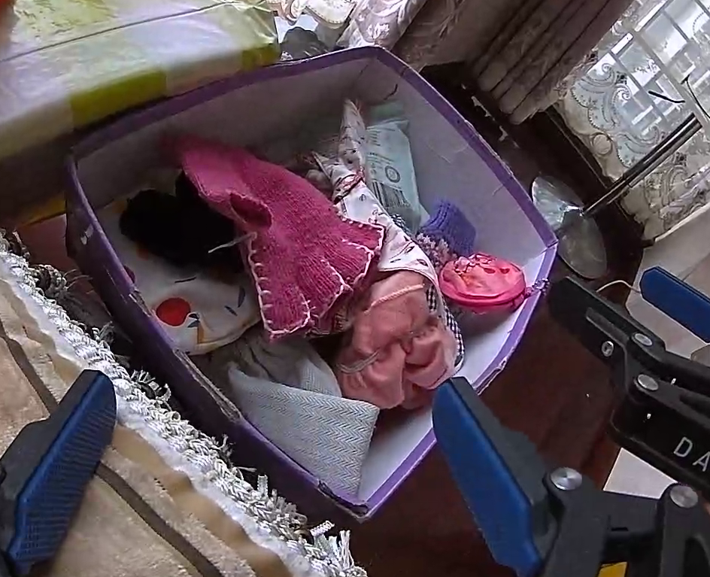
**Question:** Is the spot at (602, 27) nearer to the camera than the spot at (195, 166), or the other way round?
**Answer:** The spot at (195, 166).

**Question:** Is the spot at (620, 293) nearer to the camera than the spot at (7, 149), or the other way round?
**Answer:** The spot at (7, 149).

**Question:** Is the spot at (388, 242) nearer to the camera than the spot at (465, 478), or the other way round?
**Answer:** The spot at (465, 478).

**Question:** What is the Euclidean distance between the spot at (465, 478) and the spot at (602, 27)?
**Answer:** 64.4 in.

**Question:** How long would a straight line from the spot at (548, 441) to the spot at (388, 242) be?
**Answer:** 42.2 in.

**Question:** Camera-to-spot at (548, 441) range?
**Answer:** 44.4 in.

